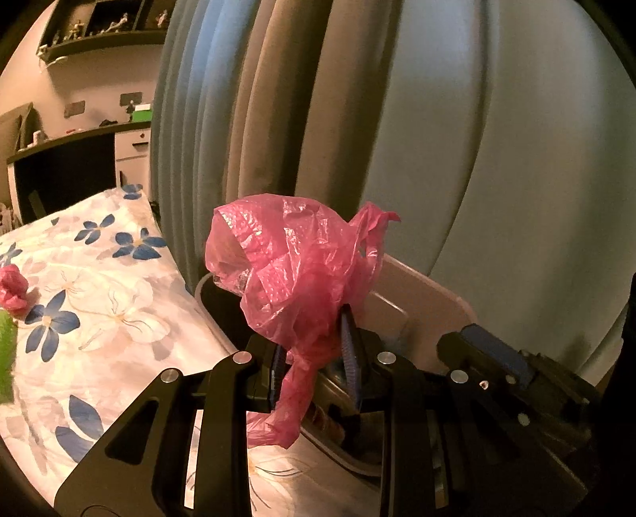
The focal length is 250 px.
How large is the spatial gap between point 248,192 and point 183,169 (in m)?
0.418

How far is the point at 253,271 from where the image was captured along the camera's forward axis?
89mm

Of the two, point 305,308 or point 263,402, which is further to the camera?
point 305,308

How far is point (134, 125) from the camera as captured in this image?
86.2cm

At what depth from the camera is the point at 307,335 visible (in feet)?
0.325

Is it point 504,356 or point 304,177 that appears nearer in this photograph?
point 504,356

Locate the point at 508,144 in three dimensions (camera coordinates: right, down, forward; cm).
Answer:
(19.7, -11.0, 16.8)

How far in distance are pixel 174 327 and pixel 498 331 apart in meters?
0.363

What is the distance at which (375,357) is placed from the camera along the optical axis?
8.0 centimetres

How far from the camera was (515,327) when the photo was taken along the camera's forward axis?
0.673 feet

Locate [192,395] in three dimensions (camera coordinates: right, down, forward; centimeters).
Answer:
(-4.1, 4.8, 6.3)

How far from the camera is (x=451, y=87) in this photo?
0.188 meters

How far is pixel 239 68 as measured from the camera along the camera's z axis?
34.3 cm

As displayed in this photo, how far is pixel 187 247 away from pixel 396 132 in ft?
2.110

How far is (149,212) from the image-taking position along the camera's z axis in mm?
383

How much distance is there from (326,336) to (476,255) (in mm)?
221

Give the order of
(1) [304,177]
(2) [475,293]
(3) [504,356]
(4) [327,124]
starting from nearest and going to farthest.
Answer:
1. (3) [504,356]
2. (2) [475,293]
3. (4) [327,124]
4. (1) [304,177]
